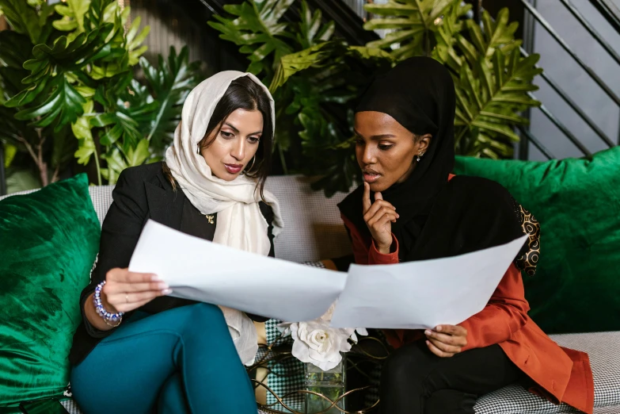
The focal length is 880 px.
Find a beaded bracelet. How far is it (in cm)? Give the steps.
Position in the image: (102, 309)
Opposite edges: (95, 288), (116, 326)
Span in the image = sqrt((116 - 95)^2 + (326 - 288)^2) = 43 px
Actual span ≈ 8.2 cm
Distance = focal length * actual span / span in the image = 880 * 8.2 / 43 = 167.8 cm
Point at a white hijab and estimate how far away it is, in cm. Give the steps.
Position in the image: (222, 192)
Opposite edges: (201, 82), (251, 363)
Span in the image = sqrt((251 - 201)^2 + (363 - 82)^2) = 285 px
Actual span ≈ 63.3 cm
Distance = focal length * actual span / span in the image = 880 * 63.3 / 285 = 195.5 cm
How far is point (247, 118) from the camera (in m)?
1.91
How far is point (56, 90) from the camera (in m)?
2.34
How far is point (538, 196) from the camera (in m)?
2.20
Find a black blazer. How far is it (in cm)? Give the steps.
Position in the image: (124, 237)
Opposite edges: (70, 361), (169, 182)
Span in the image = sqrt((169 - 70)^2 + (361 - 182)^2) = 205 px
Actual span ≈ 43.5 cm
Distance = focal length * actual span / span in the image = 880 * 43.5 / 205 = 186.7 cm
